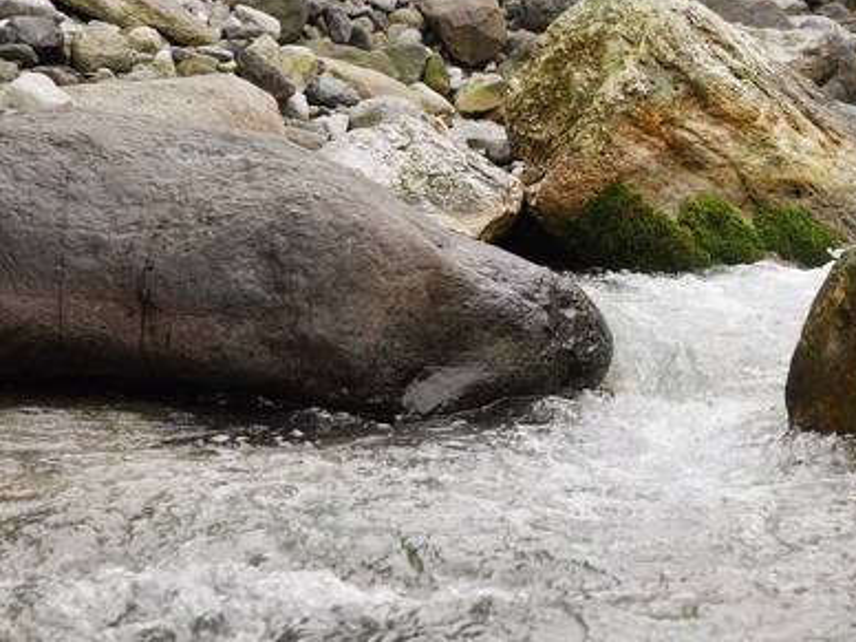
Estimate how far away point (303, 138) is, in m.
8.77
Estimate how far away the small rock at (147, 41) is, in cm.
1049.2
